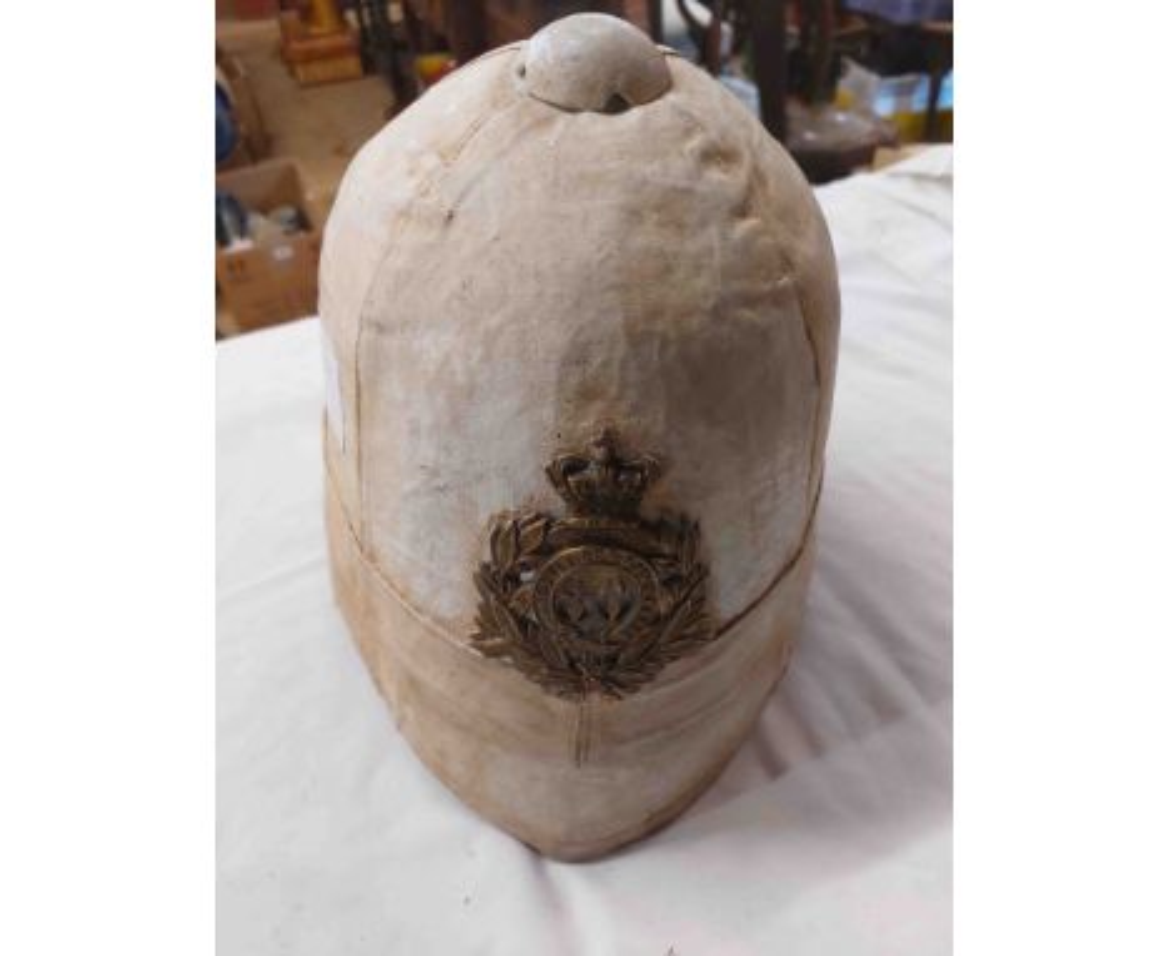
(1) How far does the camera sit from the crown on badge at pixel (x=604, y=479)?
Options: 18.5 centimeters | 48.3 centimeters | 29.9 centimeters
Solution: 48.3 centimeters
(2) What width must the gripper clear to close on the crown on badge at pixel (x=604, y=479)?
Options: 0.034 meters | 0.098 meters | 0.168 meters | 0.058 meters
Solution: 0.034 meters
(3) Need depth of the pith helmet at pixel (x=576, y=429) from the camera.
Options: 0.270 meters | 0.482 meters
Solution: 0.482 meters
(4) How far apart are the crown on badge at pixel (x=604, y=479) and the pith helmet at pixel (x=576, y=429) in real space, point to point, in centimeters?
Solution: 1.9 centimeters.
